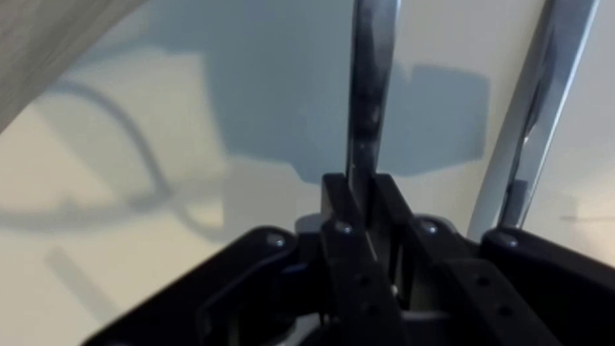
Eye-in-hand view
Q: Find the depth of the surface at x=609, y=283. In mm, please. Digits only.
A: 109
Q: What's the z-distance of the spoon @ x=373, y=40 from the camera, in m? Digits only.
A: 0.145
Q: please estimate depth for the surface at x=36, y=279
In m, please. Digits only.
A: 0.235
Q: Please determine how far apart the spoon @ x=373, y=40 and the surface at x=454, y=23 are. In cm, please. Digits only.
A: 4.6
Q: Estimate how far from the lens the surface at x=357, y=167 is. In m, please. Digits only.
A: 0.166
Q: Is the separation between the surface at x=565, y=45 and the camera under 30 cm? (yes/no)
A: yes
